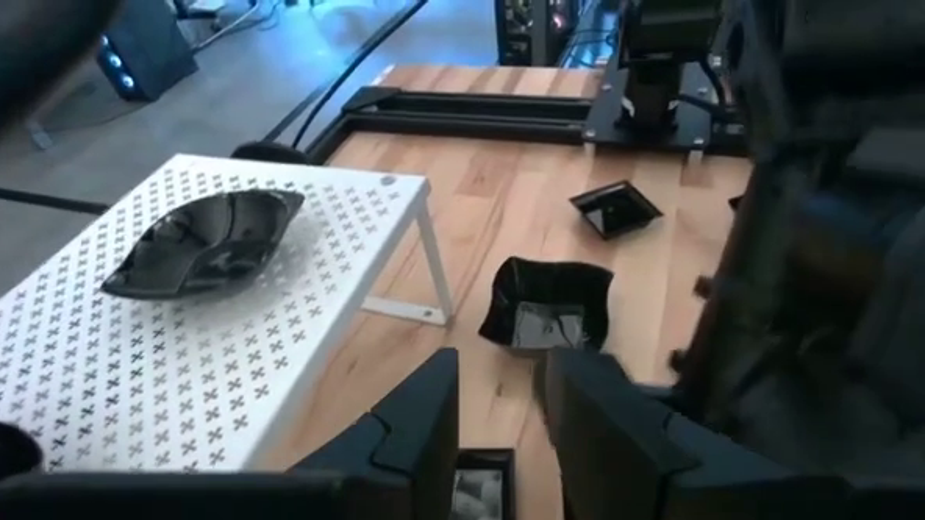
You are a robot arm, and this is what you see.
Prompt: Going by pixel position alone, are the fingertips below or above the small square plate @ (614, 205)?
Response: Below.

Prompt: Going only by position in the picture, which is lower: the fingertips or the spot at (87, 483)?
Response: The spot at (87, 483).

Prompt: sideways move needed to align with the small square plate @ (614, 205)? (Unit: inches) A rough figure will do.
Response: 5 to the right

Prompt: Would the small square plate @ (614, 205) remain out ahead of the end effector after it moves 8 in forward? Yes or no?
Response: Yes.

